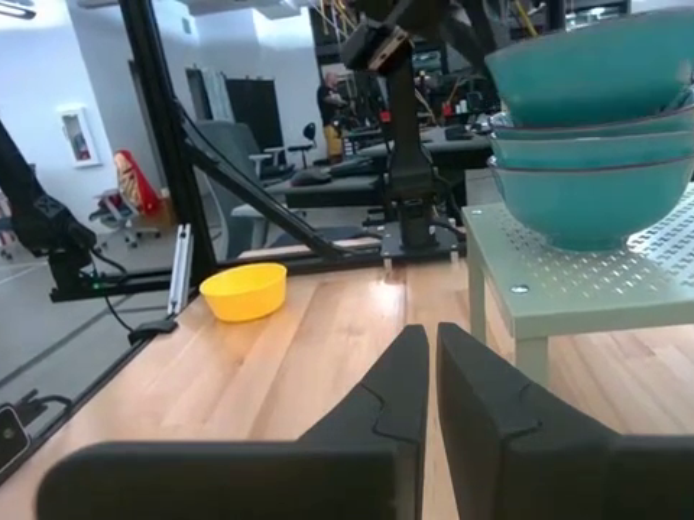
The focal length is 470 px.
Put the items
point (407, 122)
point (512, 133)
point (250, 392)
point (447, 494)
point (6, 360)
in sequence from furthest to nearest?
point (6, 360) → point (407, 122) → point (250, 392) → point (447, 494) → point (512, 133)

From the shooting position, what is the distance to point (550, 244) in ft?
0.93

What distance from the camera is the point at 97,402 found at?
0.51m

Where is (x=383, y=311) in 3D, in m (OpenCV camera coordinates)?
(0.049, 0.066, 0.600)

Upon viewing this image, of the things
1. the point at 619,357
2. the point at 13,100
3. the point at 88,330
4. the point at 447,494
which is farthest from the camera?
the point at 13,100

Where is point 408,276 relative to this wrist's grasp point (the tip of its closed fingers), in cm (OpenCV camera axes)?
(7.4, 0.6, 59.7)

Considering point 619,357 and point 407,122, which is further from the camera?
point 407,122

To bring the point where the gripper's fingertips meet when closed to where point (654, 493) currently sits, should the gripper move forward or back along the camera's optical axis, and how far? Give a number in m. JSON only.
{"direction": "back", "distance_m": 0.074}

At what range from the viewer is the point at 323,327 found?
0.59 metres

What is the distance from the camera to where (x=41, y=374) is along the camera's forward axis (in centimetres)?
248.3

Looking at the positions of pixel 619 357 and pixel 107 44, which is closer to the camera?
pixel 619 357

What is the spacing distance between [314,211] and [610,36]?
3.560ft

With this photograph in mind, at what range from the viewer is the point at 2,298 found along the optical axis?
3924mm

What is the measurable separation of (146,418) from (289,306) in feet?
0.82

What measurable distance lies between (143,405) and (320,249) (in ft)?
1.28

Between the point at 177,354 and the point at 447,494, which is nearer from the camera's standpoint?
the point at 447,494

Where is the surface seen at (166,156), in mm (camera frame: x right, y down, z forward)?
(-273, -158, 742)

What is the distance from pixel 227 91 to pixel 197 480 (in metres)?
6.33

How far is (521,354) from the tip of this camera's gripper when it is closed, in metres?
0.12

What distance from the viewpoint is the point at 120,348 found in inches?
25.06

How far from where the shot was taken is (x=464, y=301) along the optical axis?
1.928 ft

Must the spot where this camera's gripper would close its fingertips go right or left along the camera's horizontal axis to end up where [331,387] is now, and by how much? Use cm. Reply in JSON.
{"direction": "left", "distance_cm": 3.4}

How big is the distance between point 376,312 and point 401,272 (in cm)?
14.8

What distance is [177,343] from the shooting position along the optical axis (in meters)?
0.61

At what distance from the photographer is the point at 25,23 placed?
4577 millimetres

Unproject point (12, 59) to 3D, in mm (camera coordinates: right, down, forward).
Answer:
(-3138, -1889, 4692)

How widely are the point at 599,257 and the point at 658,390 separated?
7.56 inches
